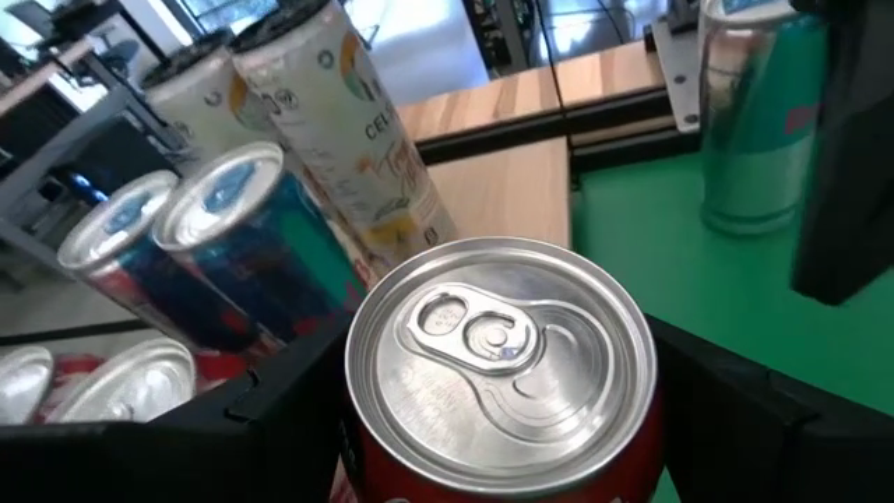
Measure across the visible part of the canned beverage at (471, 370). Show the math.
Physical size ≈ 5.5 cm
Edge pixels: (345, 370), (657, 370)
Apparent size = 657 − 345 = 312 px
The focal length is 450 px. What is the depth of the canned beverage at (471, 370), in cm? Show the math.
Distance from the camera = focal length × physical size ÷ apparent size = 450 × 5.5 ÷ 312 = 7.9 cm
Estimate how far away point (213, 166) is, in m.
0.153
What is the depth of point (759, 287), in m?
0.244
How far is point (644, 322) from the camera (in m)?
0.085
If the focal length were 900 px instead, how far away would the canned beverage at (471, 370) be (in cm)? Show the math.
Distance from the camera = focal length × physical size ÷ apparent size = 900 × 5.5 ÷ 312 = 15.9 cm
